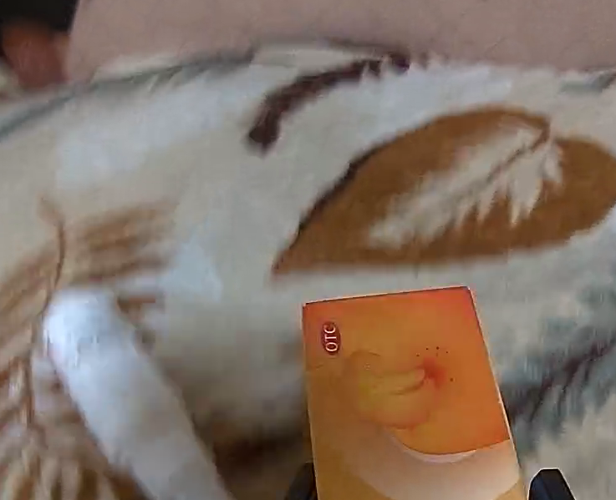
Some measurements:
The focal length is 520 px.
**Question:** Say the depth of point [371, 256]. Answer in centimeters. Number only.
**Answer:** 19

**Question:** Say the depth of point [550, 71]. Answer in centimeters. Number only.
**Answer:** 30

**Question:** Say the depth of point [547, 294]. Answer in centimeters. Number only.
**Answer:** 17

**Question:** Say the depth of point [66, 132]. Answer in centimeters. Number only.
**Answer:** 29

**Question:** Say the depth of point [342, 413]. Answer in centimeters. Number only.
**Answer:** 11

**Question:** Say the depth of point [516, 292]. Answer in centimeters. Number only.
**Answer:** 17

